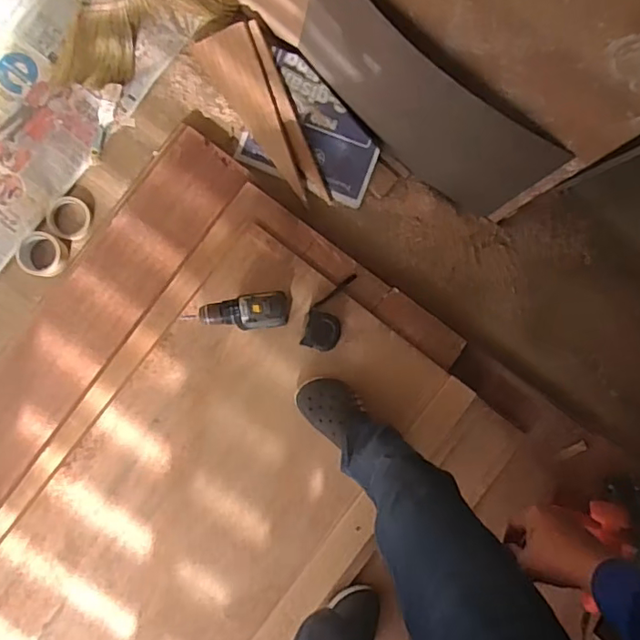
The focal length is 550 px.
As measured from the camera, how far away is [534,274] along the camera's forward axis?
1338mm

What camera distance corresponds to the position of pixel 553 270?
1340mm

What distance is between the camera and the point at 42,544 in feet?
4.000

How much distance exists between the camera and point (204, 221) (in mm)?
1247

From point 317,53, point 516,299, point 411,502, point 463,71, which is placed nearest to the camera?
point 411,502

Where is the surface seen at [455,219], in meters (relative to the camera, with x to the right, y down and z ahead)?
(0.325, -0.240, 1.308)

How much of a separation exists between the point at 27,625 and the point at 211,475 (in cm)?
51.3

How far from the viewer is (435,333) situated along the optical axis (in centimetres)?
125.1

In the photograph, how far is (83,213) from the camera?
124.0cm

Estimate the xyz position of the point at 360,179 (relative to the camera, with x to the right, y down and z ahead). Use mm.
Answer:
(93, -325, 1266)

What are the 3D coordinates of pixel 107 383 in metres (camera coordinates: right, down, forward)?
(-0.476, 0.143, 1.230)

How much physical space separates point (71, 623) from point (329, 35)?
1.387m

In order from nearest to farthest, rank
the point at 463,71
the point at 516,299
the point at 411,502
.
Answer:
the point at 411,502
the point at 463,71
the point at 516,299

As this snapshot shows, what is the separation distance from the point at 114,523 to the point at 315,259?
745 millimetres

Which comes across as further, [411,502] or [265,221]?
[265,221]

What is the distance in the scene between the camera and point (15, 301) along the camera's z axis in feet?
4.064

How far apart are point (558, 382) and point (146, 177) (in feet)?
3.641

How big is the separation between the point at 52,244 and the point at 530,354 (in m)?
1.157

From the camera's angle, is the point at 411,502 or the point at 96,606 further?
the point at 96,606

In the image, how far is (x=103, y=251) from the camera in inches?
48.91

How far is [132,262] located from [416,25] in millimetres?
765

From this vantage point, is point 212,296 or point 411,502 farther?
point 212,296

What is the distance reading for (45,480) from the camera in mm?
1218
